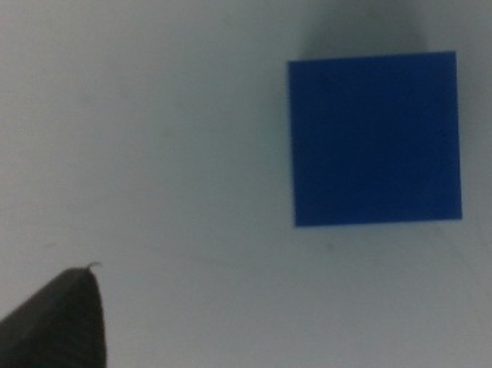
The remaining forward travel before the fingers are even with the blue cube is 9.4 cm.
For the TCP to aim directly at the blue cube, the required in-plane correction is 2.1 cm to the right and 0.8 cm up.
